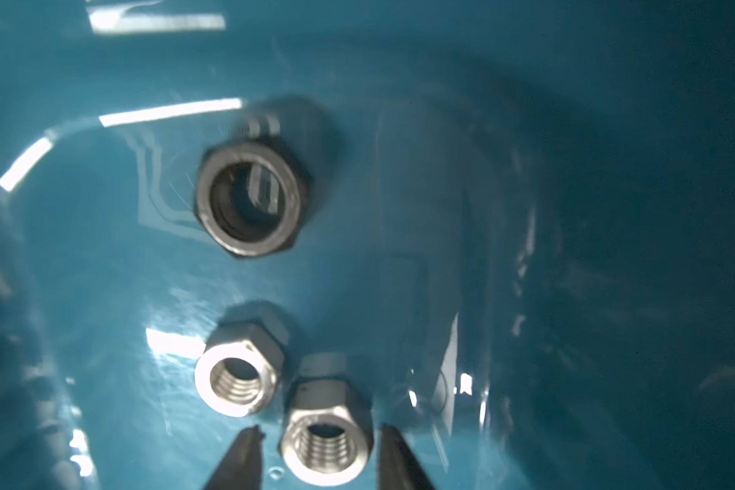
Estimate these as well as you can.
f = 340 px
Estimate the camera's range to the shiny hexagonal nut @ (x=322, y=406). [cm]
9.0 centimeters
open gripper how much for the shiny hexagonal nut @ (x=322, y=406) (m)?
0.024 meters
